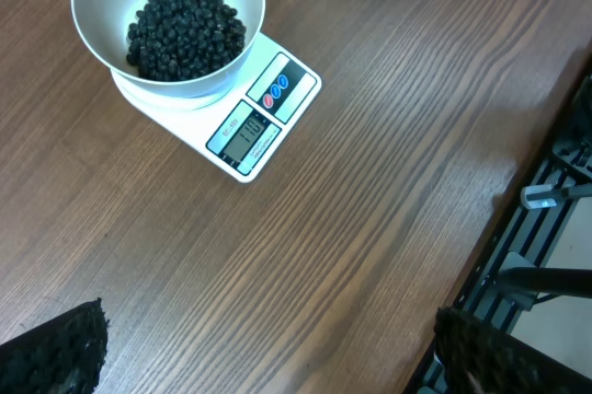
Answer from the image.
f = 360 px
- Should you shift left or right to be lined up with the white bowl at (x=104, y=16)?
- left
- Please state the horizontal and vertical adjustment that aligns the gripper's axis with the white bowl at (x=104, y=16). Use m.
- left by 0.168 meters, then up by 0.080 meters
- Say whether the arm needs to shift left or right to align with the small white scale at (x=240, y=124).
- left
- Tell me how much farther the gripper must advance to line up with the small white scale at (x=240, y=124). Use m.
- approximately 0.307 meters
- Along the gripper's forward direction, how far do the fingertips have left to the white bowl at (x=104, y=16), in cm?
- approximately 30.8 centimeters
